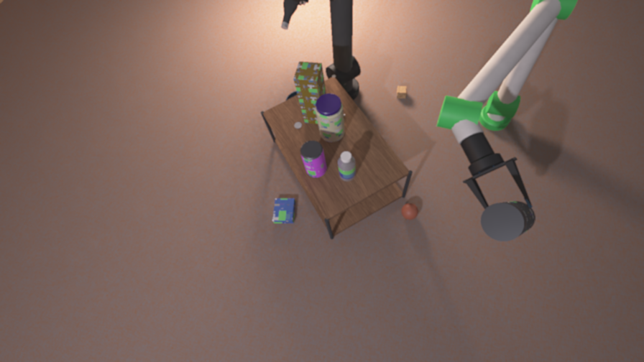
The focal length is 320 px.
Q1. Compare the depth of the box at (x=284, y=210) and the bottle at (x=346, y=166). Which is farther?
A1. box

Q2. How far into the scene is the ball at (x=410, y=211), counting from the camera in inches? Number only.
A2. 42.6

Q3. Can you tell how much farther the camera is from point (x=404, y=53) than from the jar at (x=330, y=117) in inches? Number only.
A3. 20.2

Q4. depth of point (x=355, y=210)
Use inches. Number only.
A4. 45.2

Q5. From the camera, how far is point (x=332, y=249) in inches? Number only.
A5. 43.8

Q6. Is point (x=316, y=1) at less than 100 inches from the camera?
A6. Yes.

